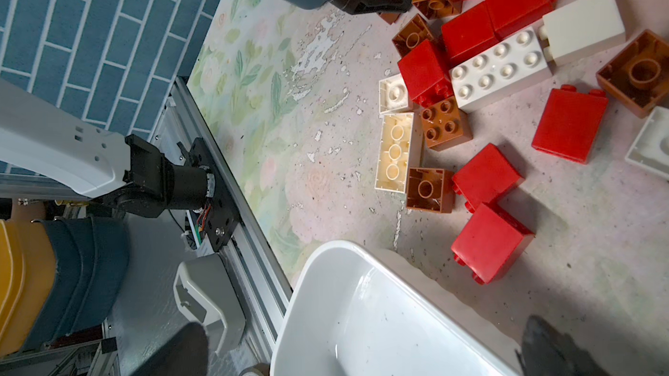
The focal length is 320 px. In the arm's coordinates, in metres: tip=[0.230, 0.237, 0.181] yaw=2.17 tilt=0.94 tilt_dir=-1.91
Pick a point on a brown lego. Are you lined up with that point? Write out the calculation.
Brown lego: pixel (651, 68)
Going straight down, the gripper lands at: (511, 277)
Offset right in the image ≈ 0.090 m
Offset up in the image ≈ 0.112 m
Image right, in the arm's axes = (cos(yaw), sin(yaw)) = (cos(2.17), sin(2.17)) = (-0.564, 0.826)
Image up, in the arm's axes = (-sin(yaw), cos(yaw)) = (-0.826, -0.564)
Move = offset right × image right + offset up × image up = 0.090 × (-0.564, 0.826) + 0.112 × (-0.826, -0.564) = (-0.143, 0.011) m
Target = tip + move = (0.230, 0.237) + (-0.143, 0.011) = (0.087, 0.248) m
Length of the move = √((-0.143)² + 0.011²) = 0.143 m
Lined up (within 0.02 m)? 0.143 ≥ 0.02, so no
